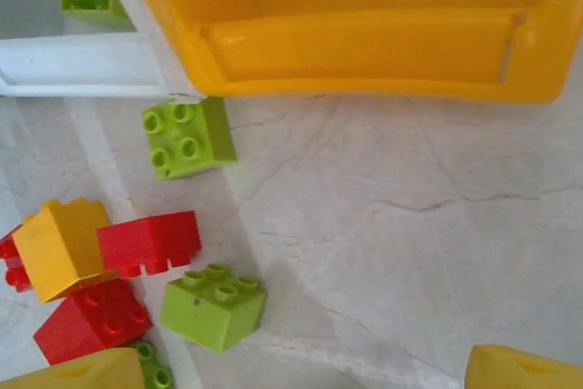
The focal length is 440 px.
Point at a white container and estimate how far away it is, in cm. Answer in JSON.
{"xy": [3, 47], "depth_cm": 18.6}
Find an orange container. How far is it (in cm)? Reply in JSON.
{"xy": [464, 17], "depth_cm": 11.4}
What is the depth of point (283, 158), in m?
0.19
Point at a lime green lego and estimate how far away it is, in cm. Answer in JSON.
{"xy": [213, 308], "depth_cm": 16.9}
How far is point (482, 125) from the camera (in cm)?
15.5
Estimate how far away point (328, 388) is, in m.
0.19
